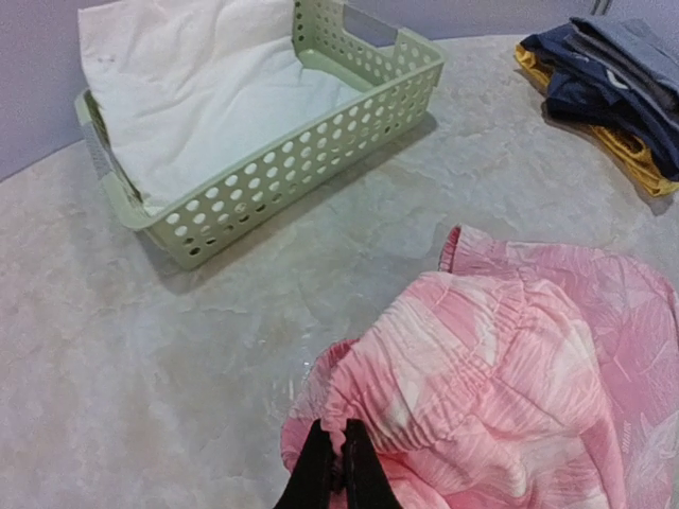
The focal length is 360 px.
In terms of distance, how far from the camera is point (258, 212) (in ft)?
0.889

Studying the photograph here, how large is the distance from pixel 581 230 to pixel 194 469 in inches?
14.91

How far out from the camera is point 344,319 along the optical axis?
9.86 inches

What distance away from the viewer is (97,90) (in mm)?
247

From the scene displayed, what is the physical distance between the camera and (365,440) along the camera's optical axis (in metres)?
0.078

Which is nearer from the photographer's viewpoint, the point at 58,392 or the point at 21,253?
the point at 58,392

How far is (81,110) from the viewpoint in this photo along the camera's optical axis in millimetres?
248

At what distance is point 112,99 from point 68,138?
18.0 centimetres

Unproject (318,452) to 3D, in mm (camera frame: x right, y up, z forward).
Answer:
(-4, -47, 74)

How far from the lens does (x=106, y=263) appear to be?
0.880ft

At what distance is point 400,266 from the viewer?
27.1 cm

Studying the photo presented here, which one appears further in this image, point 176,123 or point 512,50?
point 512,50

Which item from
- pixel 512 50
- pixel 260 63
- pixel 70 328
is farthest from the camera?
pixel 512 50

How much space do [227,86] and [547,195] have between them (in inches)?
13.36

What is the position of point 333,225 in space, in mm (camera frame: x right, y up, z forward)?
(-2, 19, 289)

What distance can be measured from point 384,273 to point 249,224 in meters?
0.110

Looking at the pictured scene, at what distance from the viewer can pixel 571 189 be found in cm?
31.5

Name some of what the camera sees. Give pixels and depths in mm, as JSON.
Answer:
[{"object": "pink garment", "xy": [510, 371], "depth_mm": 142}]
